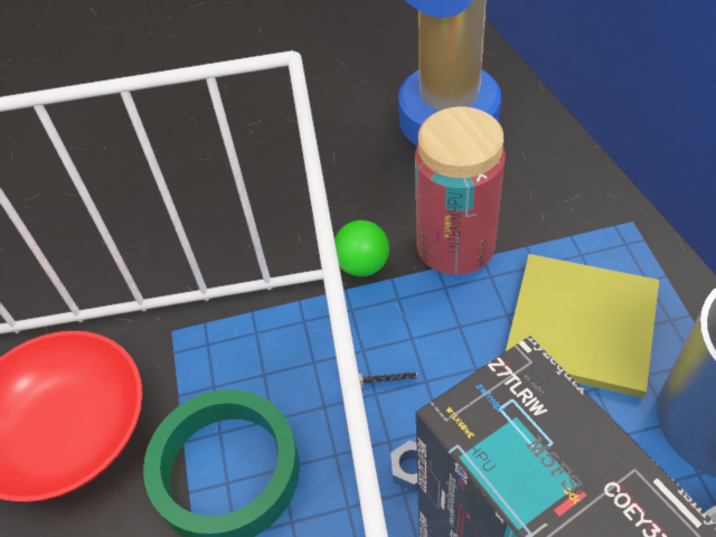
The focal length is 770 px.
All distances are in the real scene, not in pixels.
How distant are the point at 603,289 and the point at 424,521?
0.27 metres

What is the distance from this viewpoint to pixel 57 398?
551mm

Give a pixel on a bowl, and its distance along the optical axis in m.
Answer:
(64, 413), 0.544 m

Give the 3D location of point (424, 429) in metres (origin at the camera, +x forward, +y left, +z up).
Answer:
(0.291, -0.025, -0.060)

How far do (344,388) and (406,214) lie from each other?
0.35 m

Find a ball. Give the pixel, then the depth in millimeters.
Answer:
[361,247], 570 millimeters

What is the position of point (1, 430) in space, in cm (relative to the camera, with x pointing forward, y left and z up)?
(53.5, 24.6, -11.2)

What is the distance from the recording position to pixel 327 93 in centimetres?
73.5

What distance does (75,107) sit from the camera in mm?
749

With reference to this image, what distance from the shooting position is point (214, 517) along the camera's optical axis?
47.1cm

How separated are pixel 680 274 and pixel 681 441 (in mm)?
146

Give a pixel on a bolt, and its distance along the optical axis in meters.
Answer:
(386, 377), 0.540 meters

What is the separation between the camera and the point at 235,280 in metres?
0.61

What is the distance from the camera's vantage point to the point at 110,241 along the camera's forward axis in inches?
20.85

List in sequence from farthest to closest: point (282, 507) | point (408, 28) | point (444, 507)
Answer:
1. point (408, 28)
2. point (282, 507)
3. point (444, 507)

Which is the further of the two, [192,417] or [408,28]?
[408,28]

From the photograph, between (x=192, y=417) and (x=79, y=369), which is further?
(x=79, y=369)

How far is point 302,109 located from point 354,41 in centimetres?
40.2

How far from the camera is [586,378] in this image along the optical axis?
0.53m

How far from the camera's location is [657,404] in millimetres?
519
